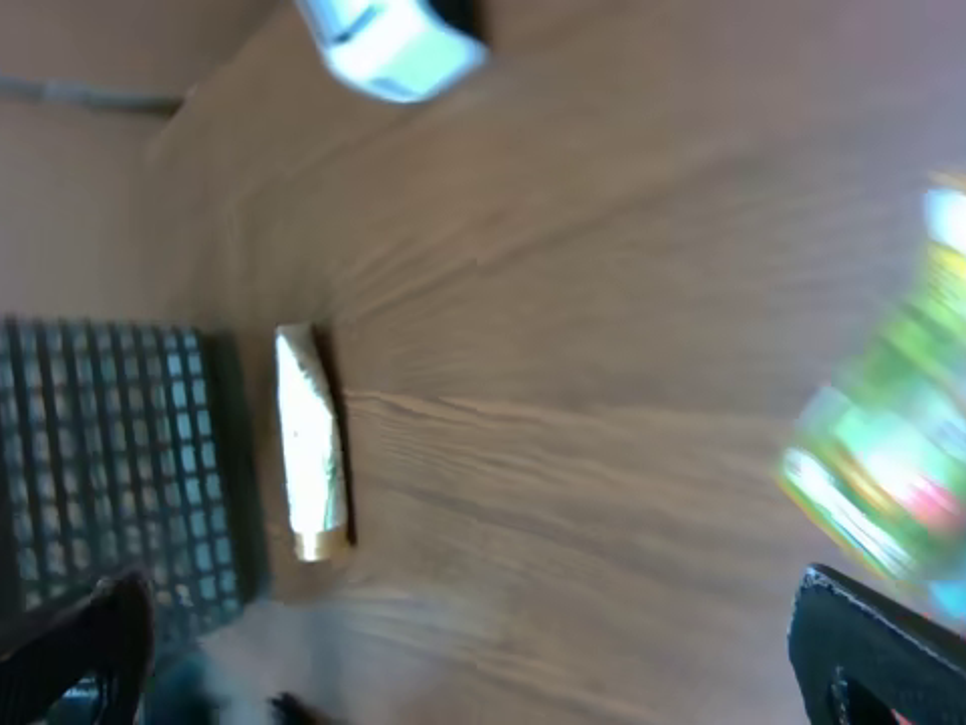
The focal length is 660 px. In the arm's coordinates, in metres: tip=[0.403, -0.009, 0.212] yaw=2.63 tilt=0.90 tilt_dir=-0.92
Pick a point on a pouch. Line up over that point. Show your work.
Pouch: at (930, 433)
Going straight down, the gripper lands at: (882, 432)
Error right in the picture ≈ 0.014 m
Error up in the picture ≈ 0.002 m
Picture right, in the arm's axes = (cos(yaw), sin(yaw)) = (cos(2.63), sin(2.63)) = (-0.872, 0.490)
Picture up, in the arm's axes = (-sin(yaw), cos(yaw)) = (-0.490, -0.872)
Move = error right × picture right + error up × picture up = 0.014 × (-0.872, 0.490) + 0.002 × (-0.490, -0.872) = (-0.013, 0.005) m
New position = tip + move = (0.403, -0.009) + (-0.013, 0.005) = (0.390, -0.004) m
Distance to move = √((-0.013)² + 0.005²) = 0.014 m
Already lined up (within 0.02 m)? 0.014 < 0.02, so yes
